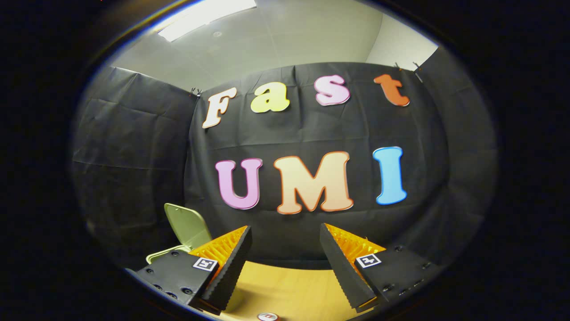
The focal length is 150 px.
Q: So how far away from us is point (307, 281) in this picture, in inches? A rough figure will do.
A: About 19 in.
Q: Need the farther of point (377, 157) and point (293, 117) from the camera.
A: Point (293, 117).
Q: distance point (371, 235) and point (377, 157)
Answer in inches. A rough figure will do.
A: About 17 in.
Q: Determine the distance from point (293, 117) to point (401, 166). Answer in inches. A rough figure will do.
A: About 25 in.
Q: What's the depth of point (401, 166) in this frame, in inches? A rough figure will do.
A: About 22 in.
Q: Which is the closer of the two, point (259, 169) or point (348, 180)?
A: Point (348, 180).
Q: For this image, is point (371, 235) less than 60 in away from the camera? True or false?
A: True.
